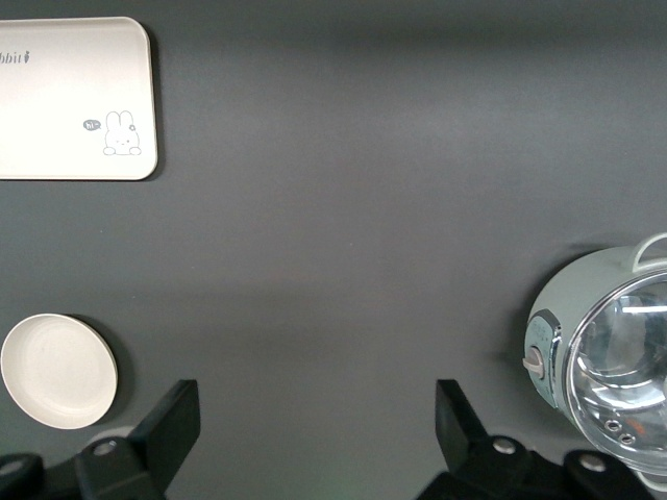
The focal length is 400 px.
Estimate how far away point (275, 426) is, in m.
0.643
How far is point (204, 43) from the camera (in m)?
0.553
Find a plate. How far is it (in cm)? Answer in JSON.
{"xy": [56, 361], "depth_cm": 66.2}
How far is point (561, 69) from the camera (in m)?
0.509
